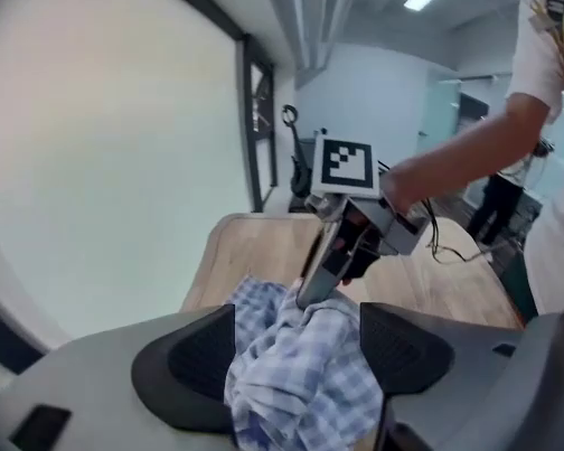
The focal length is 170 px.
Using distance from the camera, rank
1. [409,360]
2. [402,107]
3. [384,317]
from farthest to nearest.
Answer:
[402,107]
[384,317]
[409,360]

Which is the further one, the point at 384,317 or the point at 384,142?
the point at 384,142

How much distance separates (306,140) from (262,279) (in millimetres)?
2819

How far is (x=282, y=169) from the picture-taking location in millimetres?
2457

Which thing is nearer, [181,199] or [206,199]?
[181,199]

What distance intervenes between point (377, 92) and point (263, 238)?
341.9 centimetres

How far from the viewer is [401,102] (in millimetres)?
2181

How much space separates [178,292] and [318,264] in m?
0.837

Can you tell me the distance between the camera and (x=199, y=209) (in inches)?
36.09

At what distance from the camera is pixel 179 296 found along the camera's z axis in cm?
74.0

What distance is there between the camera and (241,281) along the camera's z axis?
12.41 inches

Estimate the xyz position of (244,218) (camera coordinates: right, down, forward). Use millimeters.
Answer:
(-113, -20, 505)

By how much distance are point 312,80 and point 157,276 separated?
11.188 ft

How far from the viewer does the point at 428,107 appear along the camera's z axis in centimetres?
207.8

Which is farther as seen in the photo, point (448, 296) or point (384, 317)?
point (448, 296)

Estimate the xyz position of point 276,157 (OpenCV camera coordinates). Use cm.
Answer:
(-8.5, -99.7, 236.9)

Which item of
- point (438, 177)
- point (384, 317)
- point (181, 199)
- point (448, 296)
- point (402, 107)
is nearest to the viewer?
point (384, 317)

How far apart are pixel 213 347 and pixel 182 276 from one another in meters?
0.876

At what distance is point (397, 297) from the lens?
250 mm

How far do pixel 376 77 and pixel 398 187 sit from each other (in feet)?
11.445

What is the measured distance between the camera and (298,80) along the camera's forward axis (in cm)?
240.8

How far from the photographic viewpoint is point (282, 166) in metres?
2.430

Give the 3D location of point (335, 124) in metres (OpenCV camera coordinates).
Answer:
(0.924, -1.826, 2.669)
